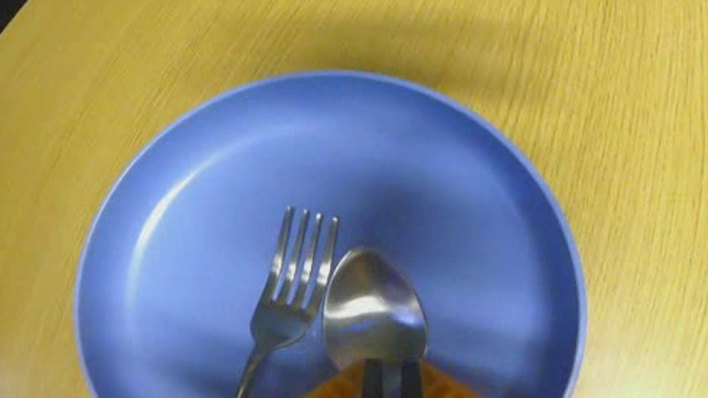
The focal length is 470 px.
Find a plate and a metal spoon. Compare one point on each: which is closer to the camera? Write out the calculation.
Plate: pixel (351, 145), depth ~ 19.9 cm
Metal spoon: pixel (369, 308), depth ~ 16.8 cm
Comparison: 16.8 < 19.9
Answer: metal spoon
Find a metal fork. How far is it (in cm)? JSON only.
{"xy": [300, 261], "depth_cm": 18.5}
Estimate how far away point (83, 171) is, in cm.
23.0
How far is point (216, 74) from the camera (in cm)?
24.2
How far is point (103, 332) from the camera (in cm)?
16.9
